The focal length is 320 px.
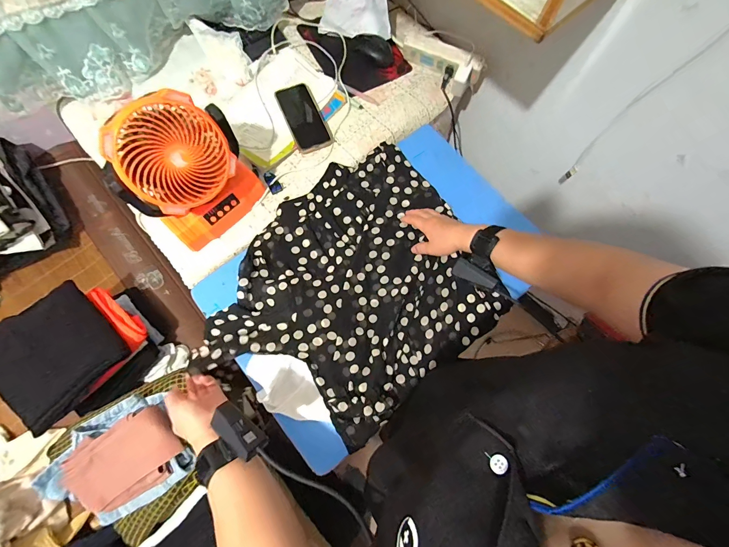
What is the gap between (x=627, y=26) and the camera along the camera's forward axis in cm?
54.5

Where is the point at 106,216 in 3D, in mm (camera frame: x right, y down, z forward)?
(-813, -179, 996)

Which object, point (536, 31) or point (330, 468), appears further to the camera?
point (330, 468)

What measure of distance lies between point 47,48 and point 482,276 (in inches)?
34.76

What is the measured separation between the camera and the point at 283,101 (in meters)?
0.71

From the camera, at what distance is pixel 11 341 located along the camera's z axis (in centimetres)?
66.9

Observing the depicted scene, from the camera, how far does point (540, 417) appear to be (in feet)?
0.66

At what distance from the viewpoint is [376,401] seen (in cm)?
48.6

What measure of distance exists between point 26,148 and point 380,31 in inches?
44.67

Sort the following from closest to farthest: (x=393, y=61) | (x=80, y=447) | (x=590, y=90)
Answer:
(x=80, y=447) → (x=590, y=90) → (x=393, y=61)

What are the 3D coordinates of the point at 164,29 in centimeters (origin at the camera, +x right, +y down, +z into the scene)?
(-44.1, -53.7, 69.4)

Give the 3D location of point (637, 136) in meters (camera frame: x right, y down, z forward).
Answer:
(0.532, -0.266, 0.616)

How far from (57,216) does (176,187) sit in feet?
2.57

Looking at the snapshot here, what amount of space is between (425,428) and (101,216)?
3.718ft

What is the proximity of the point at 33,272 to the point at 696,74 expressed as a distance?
163.7 centimetres

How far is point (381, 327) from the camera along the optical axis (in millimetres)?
561

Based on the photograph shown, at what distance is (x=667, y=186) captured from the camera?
65.0 cm

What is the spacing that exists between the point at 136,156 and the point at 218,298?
25.3 cm

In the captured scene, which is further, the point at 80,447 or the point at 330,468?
the point at 80,447

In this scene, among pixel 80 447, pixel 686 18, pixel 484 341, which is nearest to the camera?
pixel 686 18

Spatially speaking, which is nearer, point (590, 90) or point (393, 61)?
point (590, 90)

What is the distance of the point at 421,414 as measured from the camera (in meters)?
0.52

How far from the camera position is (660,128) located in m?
0.58
